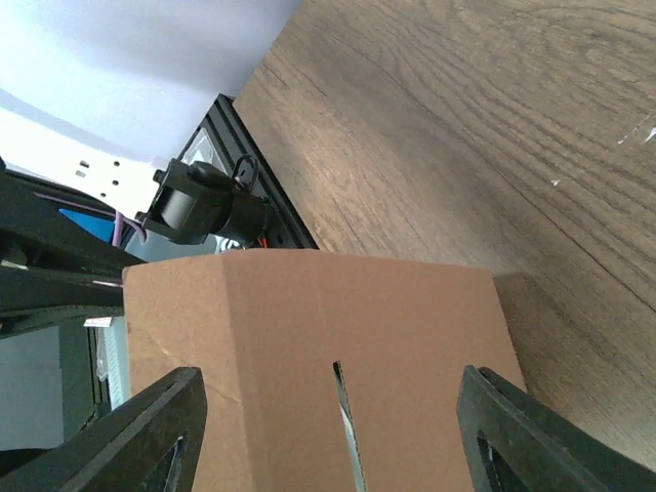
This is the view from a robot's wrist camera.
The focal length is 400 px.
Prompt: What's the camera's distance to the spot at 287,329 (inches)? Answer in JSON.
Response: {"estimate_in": 4.9}

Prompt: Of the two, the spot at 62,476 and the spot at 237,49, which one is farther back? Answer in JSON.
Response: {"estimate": "spot at 237,49"}

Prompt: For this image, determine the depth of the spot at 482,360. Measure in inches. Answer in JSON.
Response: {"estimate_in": 9.2}

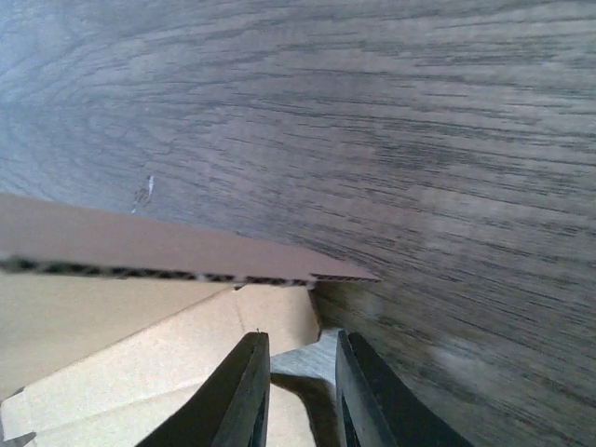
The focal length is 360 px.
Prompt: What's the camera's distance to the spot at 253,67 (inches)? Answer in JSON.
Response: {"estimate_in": 5.6}

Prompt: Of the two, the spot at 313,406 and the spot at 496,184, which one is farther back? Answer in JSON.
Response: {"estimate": "spot at 313,406"}

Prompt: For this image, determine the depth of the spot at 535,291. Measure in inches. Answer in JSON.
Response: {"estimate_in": 3.2}

